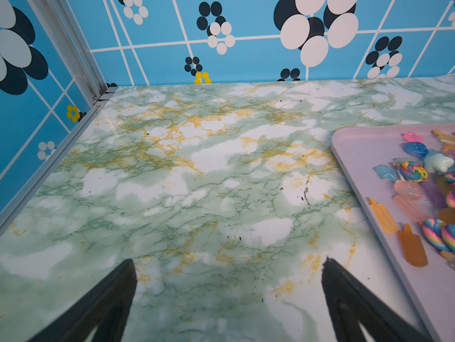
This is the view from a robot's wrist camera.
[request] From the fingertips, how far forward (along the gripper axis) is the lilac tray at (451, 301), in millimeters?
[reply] 23 millimeters
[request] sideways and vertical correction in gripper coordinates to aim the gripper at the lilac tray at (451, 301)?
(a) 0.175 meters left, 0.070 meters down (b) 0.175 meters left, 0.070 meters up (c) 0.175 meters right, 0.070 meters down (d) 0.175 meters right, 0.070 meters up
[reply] (c)
